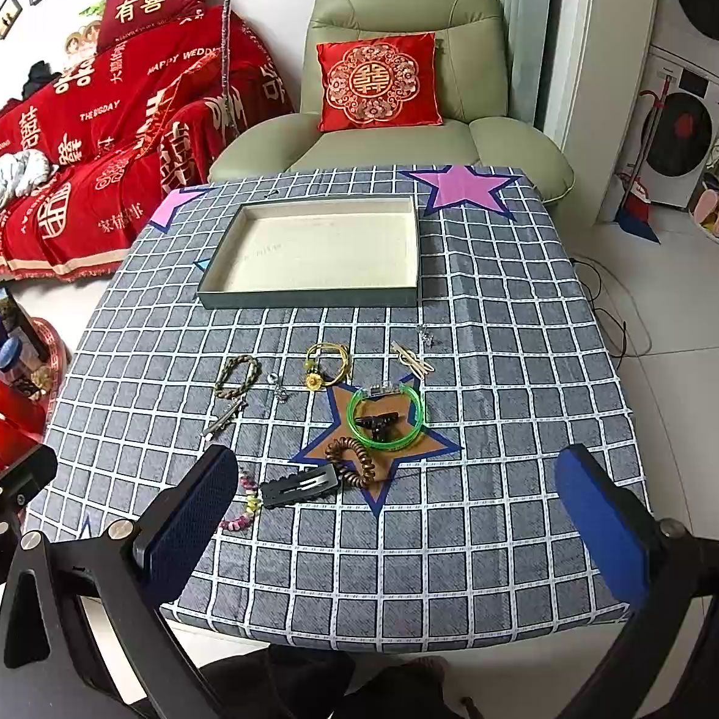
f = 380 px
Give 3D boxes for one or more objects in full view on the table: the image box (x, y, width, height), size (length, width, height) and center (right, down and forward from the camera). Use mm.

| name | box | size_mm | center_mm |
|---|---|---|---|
| dark braided bracelet | [325, 437, 50, 52] | [55, 32, 28] | [-9, 94, 342] |
| black claw clip | [355, 412, 44, 31] | [38, 22, 15] | [17, 67, 364] |

